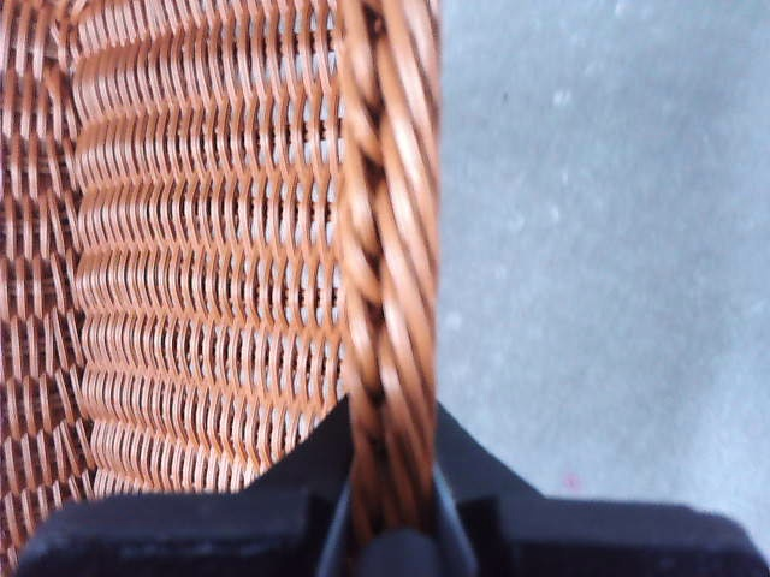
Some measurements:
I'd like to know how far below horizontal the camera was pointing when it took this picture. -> around 72°
